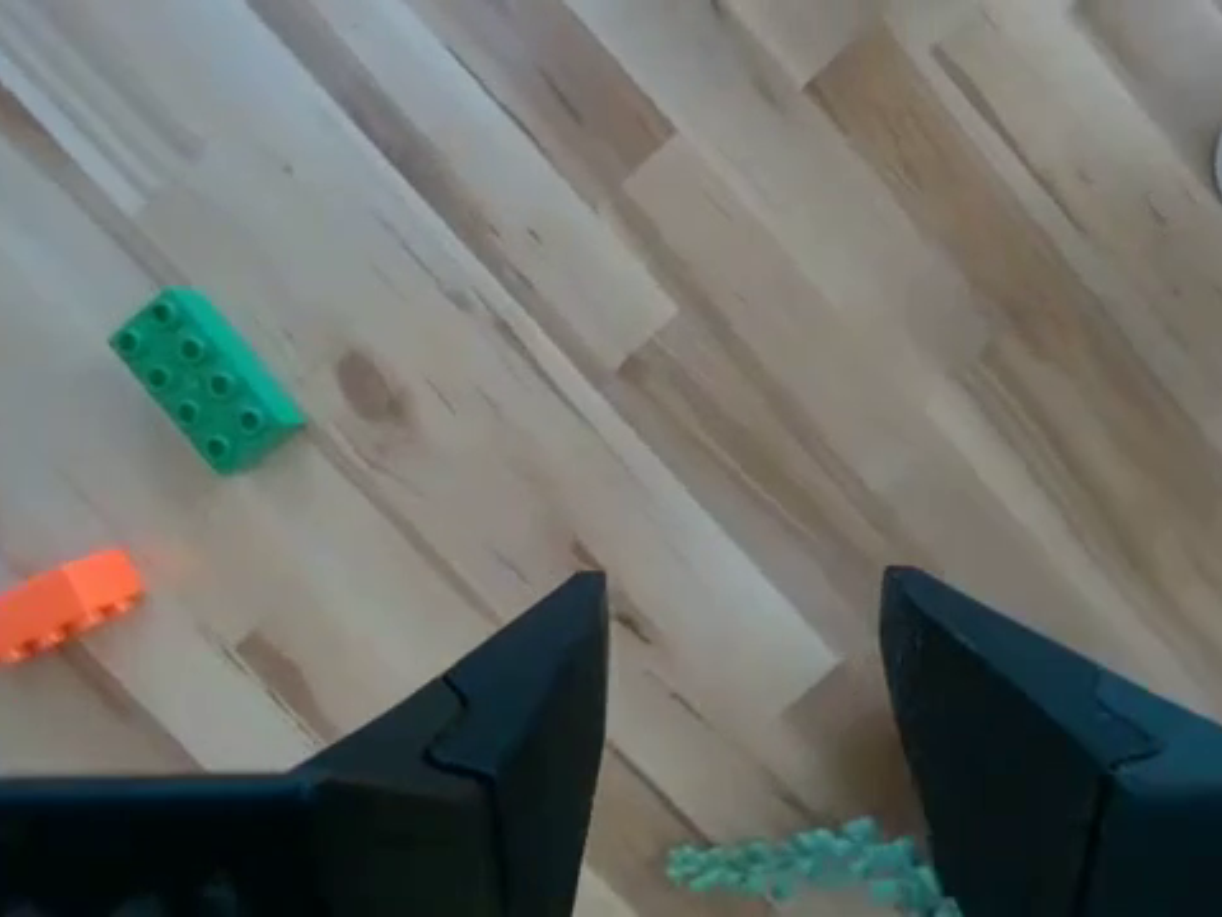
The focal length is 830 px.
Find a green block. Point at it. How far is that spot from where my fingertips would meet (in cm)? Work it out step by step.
Where the fingertips would meet: pixel (756, 601), depth ≈ 10.9 cm
Green block: pixel (182, 347), depth ≈ 29.5 cm
Ahead = object depth − fingertip depth = 29.5 − 10.9 = 18.6 cm
Right of the fingertips ≈ -18.8 cm
Down from the fingertips ≈ -5.9 cm
Total distance = √(ahead² + right² + down²) = √(18.6² + (-18.8)² + (-5.9)²) = 27.1 cm
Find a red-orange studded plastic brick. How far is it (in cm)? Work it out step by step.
Position in the image: (75, 597)
Opposite edges: (15, 588), (44, 650)
Size in the image = √((44 − 15)² + (650 − 588)²) = 68 px
Actual size ≈ 2.5 cm
Distance from the camera = focal length × actual size / size in the image = 830 × 2.5 / 68 = 30.5 cm
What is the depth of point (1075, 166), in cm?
31.1
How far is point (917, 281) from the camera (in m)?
0.315
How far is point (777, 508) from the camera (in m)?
0.323
